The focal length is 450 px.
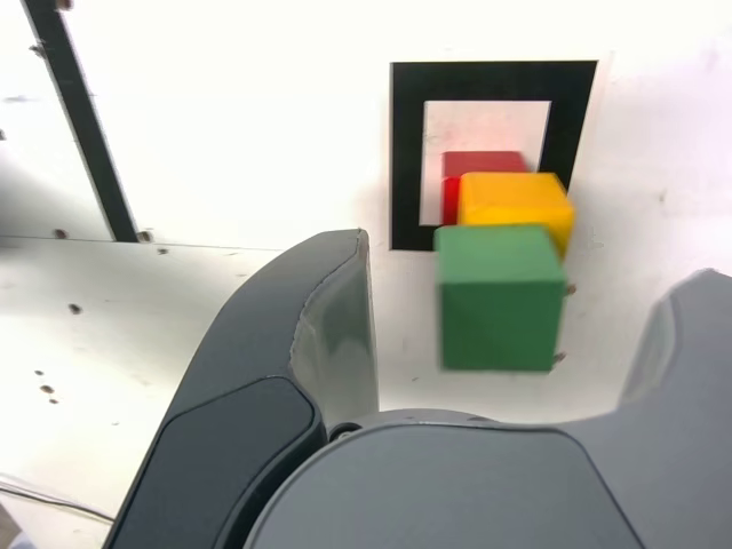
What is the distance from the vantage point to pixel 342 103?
23.4 centimetres

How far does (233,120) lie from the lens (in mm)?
248

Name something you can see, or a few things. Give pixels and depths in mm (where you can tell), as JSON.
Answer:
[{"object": "yellow cube", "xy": [514, 203], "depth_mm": 174}, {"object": "green cube", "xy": [500, 295]}, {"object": "red cube", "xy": [480, 160], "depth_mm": 228}]

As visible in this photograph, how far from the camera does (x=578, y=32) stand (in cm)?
20.2

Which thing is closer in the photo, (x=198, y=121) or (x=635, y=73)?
(x=635, y=73)

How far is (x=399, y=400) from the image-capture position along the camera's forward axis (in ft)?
1.134

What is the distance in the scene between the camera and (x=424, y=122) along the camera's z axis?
234mm

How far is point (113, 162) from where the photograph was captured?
273 mm

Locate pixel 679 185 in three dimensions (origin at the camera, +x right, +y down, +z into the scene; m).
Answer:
(0.166, -0.047, 0.232)

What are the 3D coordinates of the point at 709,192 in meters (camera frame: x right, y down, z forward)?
(0.182, -0.043, 0.231)

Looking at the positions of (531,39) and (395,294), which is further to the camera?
(395,294)

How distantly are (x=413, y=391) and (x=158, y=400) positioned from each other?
226mm

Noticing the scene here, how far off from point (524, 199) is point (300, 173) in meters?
0.133

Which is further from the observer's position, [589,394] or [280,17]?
[589,394]

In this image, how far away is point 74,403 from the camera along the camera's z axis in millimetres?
412

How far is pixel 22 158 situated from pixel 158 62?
0.122 metres

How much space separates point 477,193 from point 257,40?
13.7 cm

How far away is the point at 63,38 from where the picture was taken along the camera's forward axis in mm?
237
